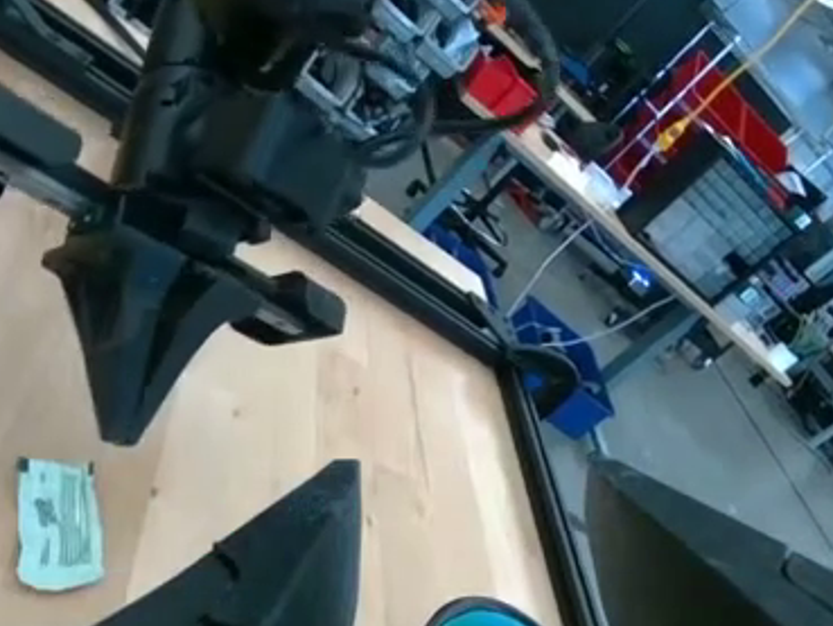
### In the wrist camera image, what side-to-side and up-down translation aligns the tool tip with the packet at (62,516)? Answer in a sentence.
That's 15.1cm left and 10.9cm down.

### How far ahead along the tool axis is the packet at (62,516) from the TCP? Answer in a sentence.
The packet at (62,516) is 16.4cm ahead.

